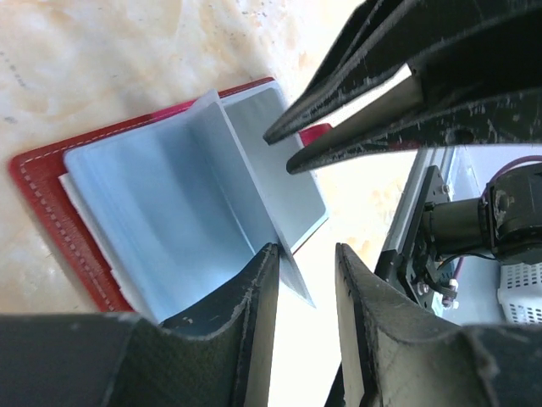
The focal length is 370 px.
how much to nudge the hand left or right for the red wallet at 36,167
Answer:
For the red wallet at 36,167: 91 mm left.
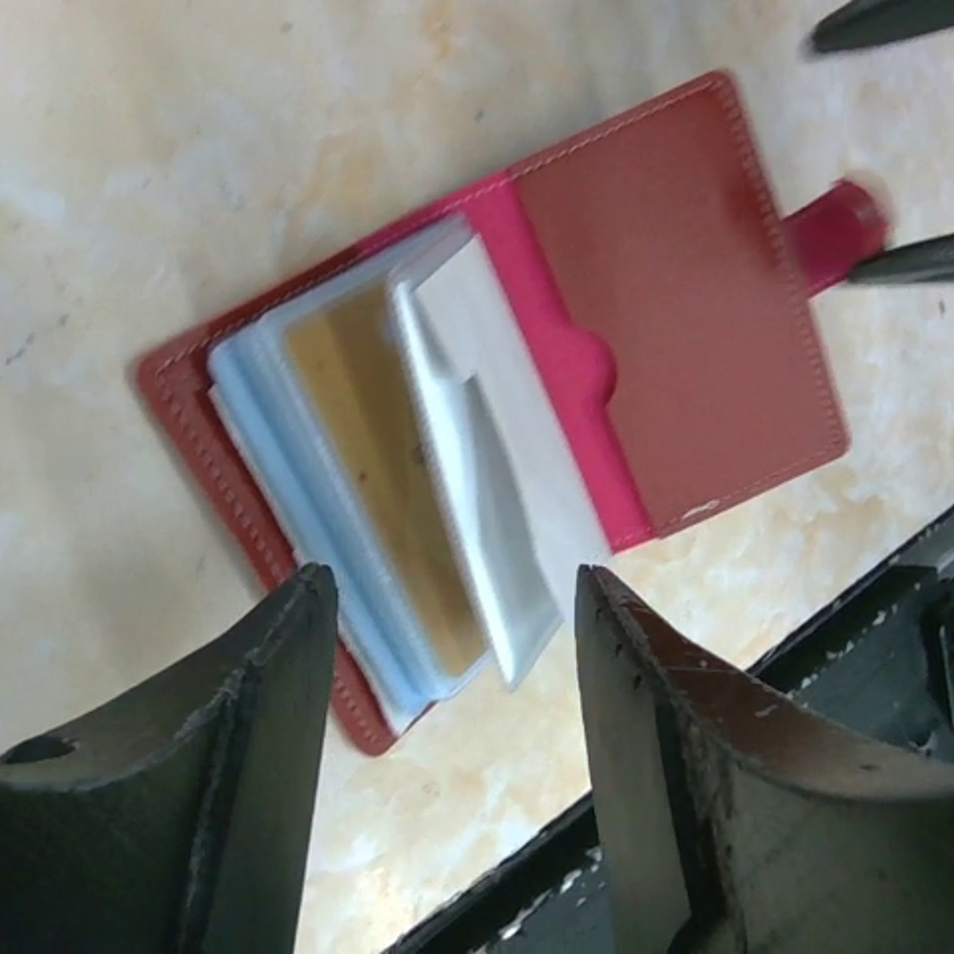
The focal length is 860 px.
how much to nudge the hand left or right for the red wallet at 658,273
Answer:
For the red wallet at 658,273: 50 mm right.
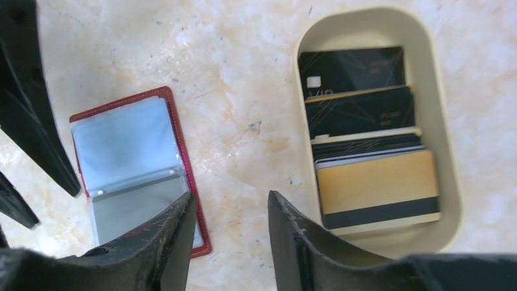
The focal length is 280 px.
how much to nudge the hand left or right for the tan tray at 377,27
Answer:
For the tan tray at 377,27: 126 mm right.
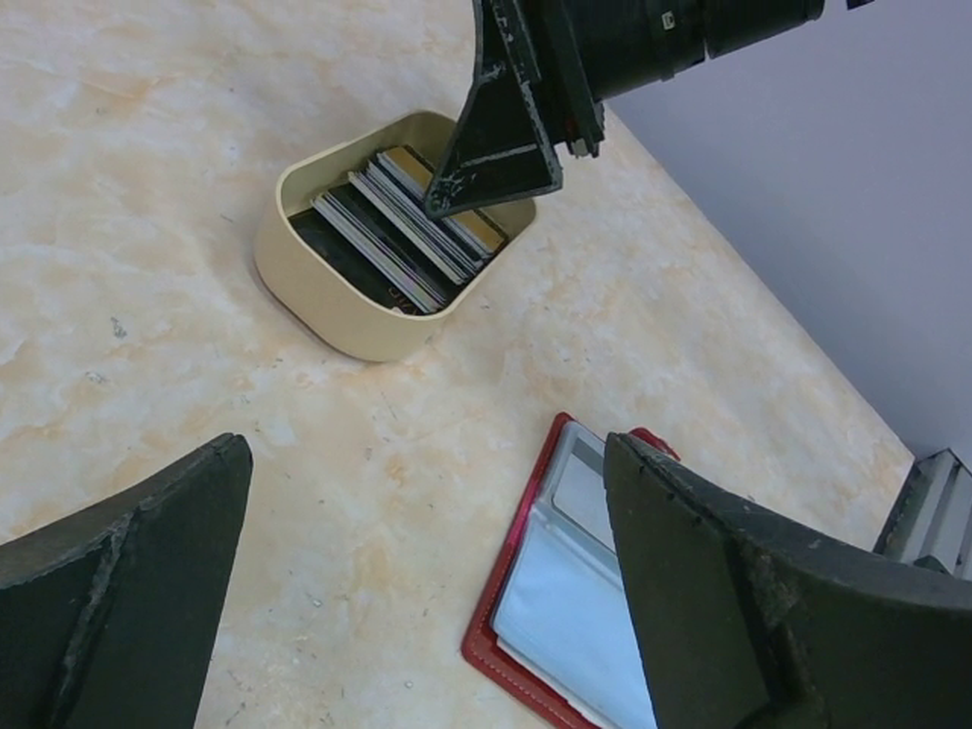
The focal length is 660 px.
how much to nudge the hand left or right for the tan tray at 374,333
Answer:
For the tan tray at 374,333: 23 mm left.
